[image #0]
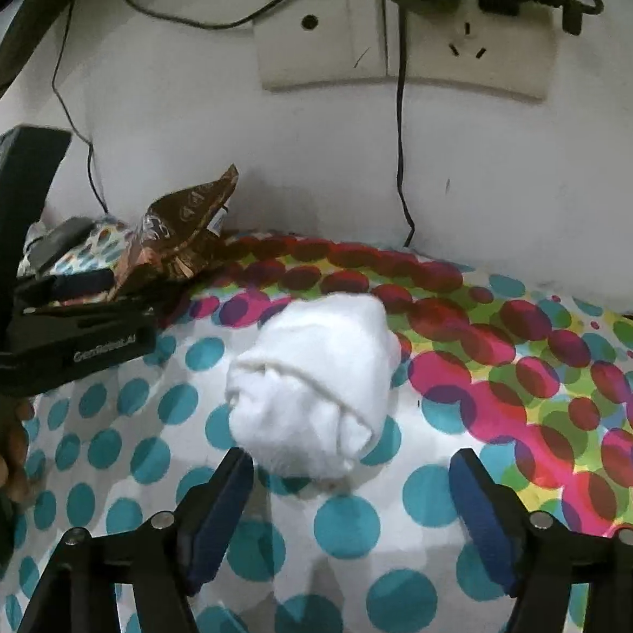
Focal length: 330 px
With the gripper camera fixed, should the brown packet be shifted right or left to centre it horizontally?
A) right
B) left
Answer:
A
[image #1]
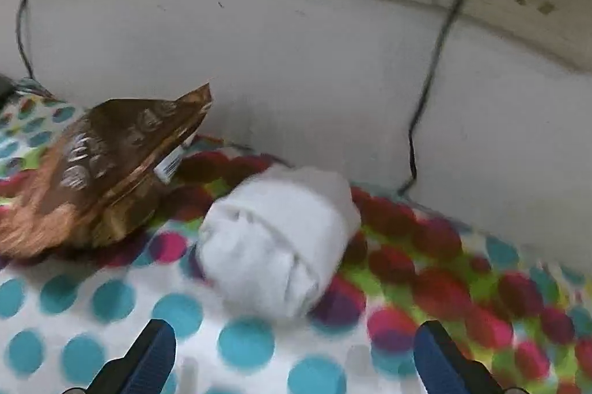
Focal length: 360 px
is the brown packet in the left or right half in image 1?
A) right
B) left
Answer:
B
